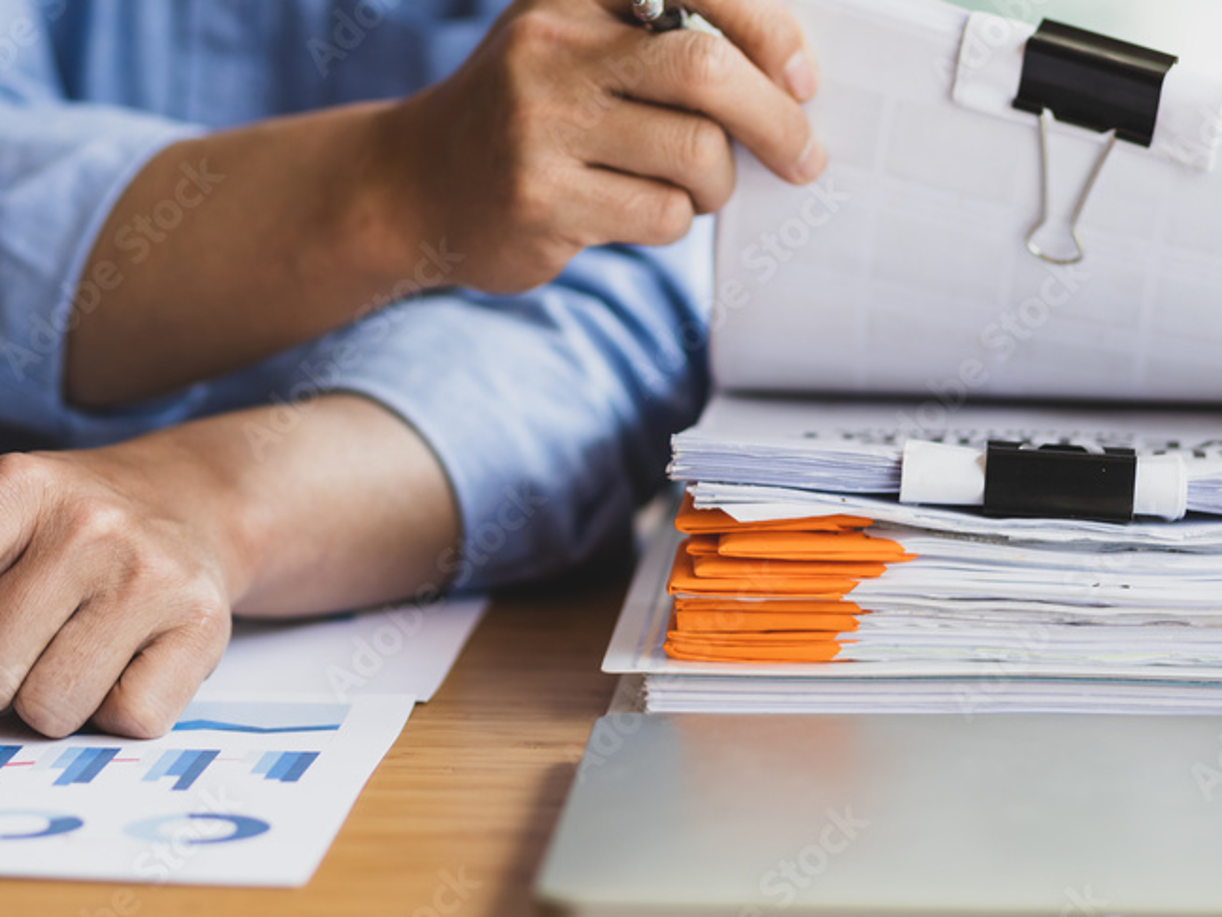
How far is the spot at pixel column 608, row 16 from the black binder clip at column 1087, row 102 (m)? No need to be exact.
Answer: ~0.14 m
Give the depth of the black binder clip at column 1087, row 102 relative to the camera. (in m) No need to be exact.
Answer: ~0.65 m
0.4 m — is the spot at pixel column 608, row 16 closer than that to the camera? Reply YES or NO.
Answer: NO
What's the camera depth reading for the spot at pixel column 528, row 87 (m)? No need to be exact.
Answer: ~0.69 m
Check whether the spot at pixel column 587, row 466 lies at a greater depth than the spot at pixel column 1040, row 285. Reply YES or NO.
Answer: YES
